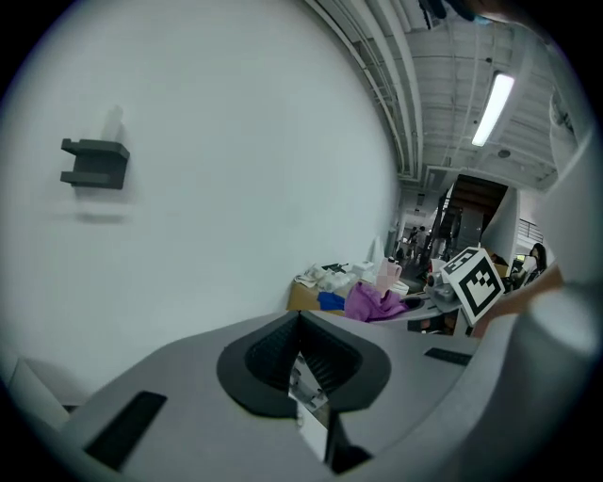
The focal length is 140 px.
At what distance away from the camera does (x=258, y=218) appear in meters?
0.54

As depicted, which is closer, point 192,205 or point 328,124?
point 192,205

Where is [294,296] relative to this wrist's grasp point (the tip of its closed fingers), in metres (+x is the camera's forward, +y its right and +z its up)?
(0.665, -0.036, -0.257)

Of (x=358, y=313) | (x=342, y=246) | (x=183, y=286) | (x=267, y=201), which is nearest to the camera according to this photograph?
(x=358, y=313)

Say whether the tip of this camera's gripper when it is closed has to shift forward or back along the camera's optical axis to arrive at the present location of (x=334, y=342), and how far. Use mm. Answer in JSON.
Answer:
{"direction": "back", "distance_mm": 43}

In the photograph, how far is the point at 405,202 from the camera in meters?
3.64

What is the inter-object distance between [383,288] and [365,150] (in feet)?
3.91

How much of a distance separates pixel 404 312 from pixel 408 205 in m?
4.83

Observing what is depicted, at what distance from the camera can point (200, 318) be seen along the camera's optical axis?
43.7 cm

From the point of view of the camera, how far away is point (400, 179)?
107.06 inches

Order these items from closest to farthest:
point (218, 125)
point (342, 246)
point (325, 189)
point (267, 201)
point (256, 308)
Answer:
point (218, 125), point (267, 201), point (256, 308), point (325, 189), point (342, 246)

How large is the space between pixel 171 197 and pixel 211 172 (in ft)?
0.46

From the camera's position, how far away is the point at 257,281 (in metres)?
0.61

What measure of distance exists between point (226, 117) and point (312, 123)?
17.49 inches

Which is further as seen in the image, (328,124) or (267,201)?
(328,124)

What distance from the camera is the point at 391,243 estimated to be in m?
2.90

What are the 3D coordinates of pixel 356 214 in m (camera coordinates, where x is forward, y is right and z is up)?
(1.244, 0.528, 0.253)

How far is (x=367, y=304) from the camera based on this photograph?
0.570 feet

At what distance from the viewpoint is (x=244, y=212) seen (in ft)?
1.61

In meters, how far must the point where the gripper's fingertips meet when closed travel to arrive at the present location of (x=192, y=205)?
0.44

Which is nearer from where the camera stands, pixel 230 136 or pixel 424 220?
pixel 230 136

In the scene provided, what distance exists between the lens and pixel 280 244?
659mm

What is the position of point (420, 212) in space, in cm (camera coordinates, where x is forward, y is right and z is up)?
(343.1, 360.5, 87.3)

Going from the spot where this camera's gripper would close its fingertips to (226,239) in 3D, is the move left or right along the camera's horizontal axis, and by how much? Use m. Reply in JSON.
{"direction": "left", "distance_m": 0.262}

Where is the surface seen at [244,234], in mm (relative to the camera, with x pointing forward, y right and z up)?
(513, -206, 25)

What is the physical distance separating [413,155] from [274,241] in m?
2.78

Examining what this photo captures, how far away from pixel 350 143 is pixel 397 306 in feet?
3.76
